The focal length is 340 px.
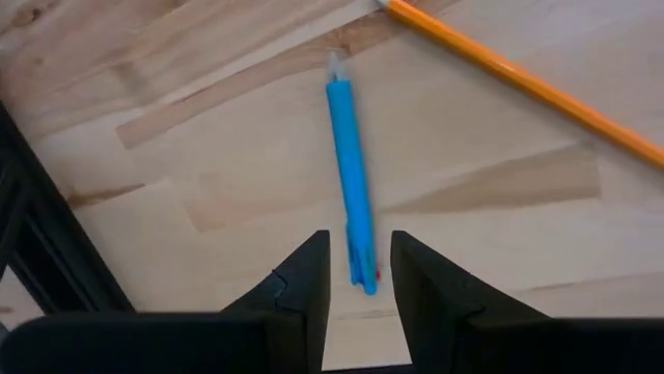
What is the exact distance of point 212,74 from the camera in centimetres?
19.6

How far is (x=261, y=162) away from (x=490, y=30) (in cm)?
14.3

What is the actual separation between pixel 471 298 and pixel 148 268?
27.8cm

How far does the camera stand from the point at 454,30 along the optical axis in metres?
0.160

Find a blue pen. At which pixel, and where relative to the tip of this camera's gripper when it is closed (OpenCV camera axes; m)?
(351, 175), offset (-0.001, -0.027, 0.081)

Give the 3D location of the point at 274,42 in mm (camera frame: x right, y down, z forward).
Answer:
(-32, -80, 181)

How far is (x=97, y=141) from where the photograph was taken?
0.234m

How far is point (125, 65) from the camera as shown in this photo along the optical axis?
0.677ft

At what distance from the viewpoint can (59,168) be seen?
0.252 m

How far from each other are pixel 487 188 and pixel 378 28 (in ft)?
0.340

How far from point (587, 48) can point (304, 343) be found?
0.583ft

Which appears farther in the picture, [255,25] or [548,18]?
[255,25]

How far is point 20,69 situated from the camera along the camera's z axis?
0.734 ft

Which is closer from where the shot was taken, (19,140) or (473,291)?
(473,291)

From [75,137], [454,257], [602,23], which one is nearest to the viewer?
[602,23]

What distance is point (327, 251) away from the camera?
0.298ft

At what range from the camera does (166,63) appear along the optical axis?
0.200 meters

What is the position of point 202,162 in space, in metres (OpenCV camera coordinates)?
(-0.087, -0.018, 0.222)
